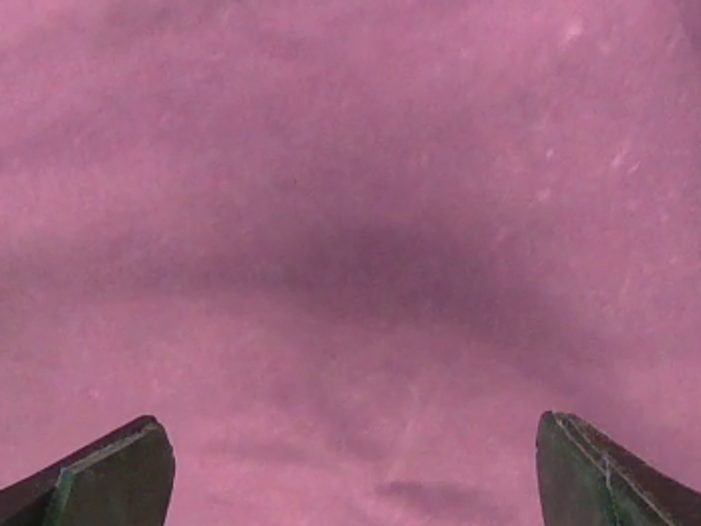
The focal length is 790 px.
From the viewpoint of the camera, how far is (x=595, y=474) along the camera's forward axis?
0.106m

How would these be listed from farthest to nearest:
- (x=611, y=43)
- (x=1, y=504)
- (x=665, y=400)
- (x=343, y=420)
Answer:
1. (x=343, y=420)
2. (x=665, y=400)
3. (x=611, y=43)
4. (x=1, y=504)

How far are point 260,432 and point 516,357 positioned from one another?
7.2 centimetres

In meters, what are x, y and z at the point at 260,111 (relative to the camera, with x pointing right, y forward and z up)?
(-0.018, 0.167, 0.031)

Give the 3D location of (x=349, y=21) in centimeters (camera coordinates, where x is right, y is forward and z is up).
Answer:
(0.0, 15.5, 4.6)

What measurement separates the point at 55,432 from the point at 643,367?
162 mm

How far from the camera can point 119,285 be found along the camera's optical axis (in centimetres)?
19.6

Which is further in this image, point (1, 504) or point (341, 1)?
point (341, 1)

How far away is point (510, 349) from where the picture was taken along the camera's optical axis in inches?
6.89

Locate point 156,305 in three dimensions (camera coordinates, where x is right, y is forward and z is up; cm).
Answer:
(-4.7, 19.6, -1.1)

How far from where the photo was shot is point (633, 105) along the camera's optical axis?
147mm

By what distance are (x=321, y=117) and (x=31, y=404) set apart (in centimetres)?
12.4

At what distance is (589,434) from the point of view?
0.124m

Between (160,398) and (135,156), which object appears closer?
(135,156)

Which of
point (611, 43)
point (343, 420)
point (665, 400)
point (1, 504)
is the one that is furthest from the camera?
point (343, 420)

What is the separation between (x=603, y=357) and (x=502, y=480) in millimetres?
44

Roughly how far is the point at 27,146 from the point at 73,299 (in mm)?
39

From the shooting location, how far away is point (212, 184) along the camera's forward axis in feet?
0.580

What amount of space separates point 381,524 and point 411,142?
0.351ft

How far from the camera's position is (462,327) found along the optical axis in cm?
17.6

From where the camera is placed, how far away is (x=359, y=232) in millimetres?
173

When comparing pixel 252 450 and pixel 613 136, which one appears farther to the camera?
pixel 252 450

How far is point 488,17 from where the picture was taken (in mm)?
148
